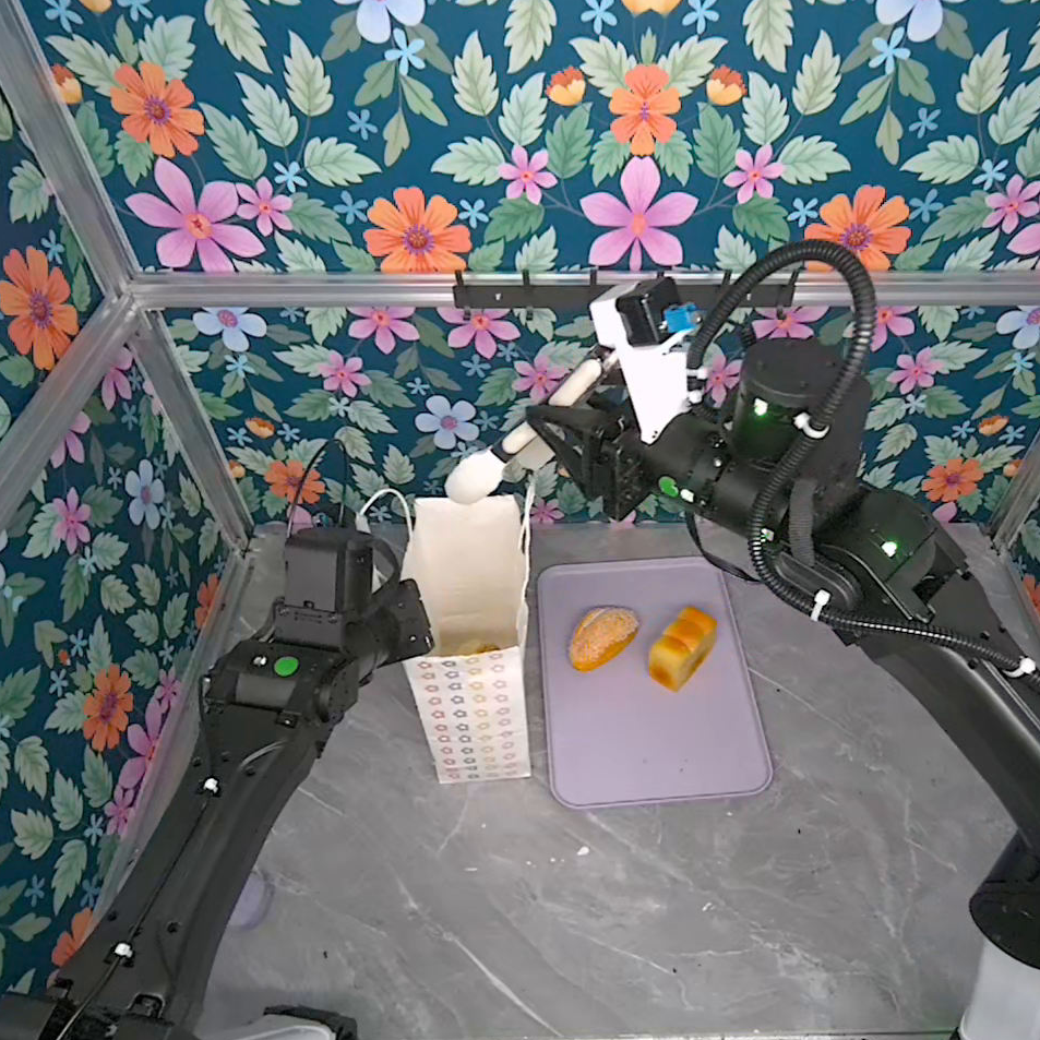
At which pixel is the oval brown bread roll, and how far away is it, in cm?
(599, 635), 103.8 cm
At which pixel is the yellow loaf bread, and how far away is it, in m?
(678, 657), 1.001 m
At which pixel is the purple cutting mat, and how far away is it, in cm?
(612, 734), 99.8 cm
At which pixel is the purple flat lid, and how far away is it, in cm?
(255, 900), 85.7 cm
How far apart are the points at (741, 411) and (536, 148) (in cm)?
55.4
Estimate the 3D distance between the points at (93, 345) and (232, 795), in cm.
64.9
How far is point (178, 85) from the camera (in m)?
0.797
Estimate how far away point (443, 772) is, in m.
0.946
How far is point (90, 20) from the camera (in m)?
0.756
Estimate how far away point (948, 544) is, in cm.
46.4
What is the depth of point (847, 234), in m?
0.913
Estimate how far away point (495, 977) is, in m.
0.834
